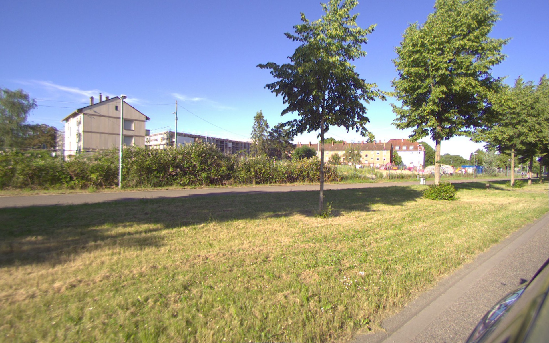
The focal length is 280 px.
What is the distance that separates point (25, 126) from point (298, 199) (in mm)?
48201

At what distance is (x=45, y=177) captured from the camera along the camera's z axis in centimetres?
1295

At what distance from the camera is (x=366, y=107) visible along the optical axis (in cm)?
956

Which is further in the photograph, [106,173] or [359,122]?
[106,173]

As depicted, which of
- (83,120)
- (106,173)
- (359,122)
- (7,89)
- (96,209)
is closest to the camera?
(96,209)

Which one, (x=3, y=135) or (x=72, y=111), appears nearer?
(x=3, y=135)

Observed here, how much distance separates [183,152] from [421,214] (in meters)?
13.1

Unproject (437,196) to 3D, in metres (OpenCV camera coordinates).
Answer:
(8.68, 1.44, 14.81)

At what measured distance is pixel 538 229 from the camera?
23.9 ft

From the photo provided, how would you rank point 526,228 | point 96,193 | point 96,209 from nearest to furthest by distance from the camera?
point 526,228, point 96,209, point 96,193

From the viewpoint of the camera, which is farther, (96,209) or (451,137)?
(451,137)

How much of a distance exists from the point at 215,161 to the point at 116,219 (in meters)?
11.1

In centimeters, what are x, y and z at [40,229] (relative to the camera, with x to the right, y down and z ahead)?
(-506, 129, 622)

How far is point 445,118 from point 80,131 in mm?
52818

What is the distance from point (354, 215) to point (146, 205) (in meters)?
6.73

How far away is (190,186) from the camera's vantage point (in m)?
16.0

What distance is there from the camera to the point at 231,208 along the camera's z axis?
9.52 metres

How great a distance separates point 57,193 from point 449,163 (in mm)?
55696

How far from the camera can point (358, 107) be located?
10082 millimetres

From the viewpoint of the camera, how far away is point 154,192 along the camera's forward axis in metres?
13.5

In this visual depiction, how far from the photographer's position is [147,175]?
15410 millimetres

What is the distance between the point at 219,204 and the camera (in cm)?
1019

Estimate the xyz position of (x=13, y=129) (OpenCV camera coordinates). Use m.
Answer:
(-36.36, -5.29, 40.06)
